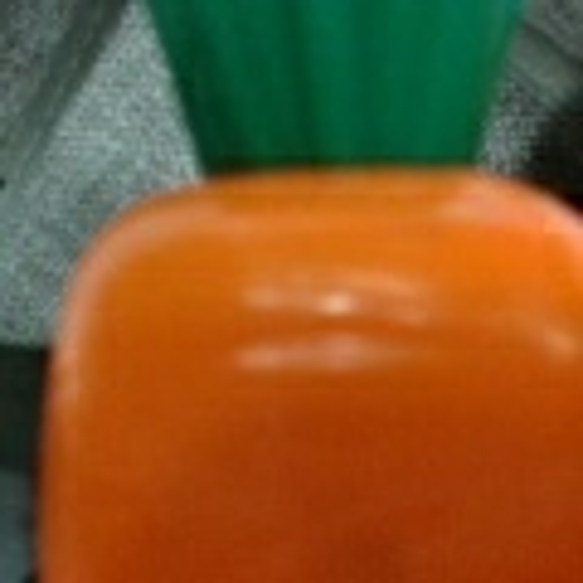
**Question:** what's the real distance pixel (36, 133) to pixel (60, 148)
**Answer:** about 0.5cm

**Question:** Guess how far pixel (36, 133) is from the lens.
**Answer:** about 14.2cm

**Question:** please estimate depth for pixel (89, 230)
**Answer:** about 14.7cm

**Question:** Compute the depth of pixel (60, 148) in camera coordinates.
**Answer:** about 14.3cm

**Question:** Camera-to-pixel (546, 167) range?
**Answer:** about 13.7cm

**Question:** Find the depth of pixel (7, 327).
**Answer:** about 15.4cm

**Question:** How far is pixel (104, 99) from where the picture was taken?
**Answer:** about 14.0cm

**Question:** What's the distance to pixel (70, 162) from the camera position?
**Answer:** about 14.4cm

